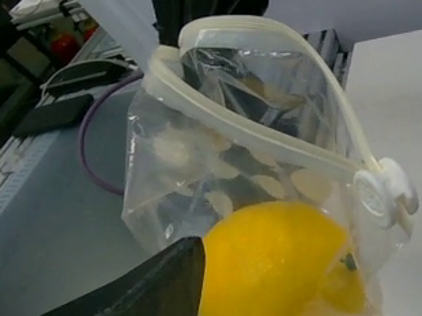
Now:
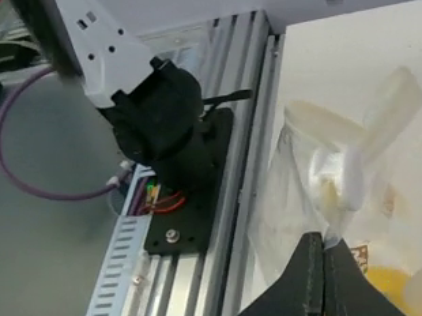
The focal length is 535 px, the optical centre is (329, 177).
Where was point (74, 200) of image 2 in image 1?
hidden
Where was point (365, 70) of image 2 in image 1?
out of view
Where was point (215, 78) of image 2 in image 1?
[284, 91]
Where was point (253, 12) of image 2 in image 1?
[324, 31]
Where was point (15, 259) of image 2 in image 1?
[90, 251]
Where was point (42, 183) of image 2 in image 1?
[120, 184]
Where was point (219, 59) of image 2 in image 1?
[289, 74]
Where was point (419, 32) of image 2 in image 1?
out of view
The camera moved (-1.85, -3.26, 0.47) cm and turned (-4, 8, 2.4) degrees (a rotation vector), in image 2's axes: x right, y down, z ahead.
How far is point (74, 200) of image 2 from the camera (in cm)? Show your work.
Same point in image 1: hidden, so can't triangulate
Depth ≈ 62.9 cm
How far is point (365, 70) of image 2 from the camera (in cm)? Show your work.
Same point in image 1: out of view, so can't triangulate
Depth ≈ 64.1 cm
